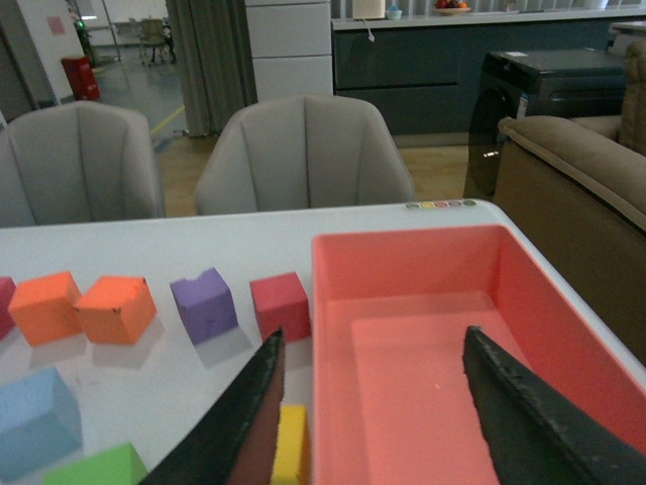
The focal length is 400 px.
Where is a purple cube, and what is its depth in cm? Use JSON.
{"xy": [203, 298], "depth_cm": 46.6}
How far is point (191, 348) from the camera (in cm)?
49.1
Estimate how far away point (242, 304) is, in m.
0.55
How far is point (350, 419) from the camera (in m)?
0.40
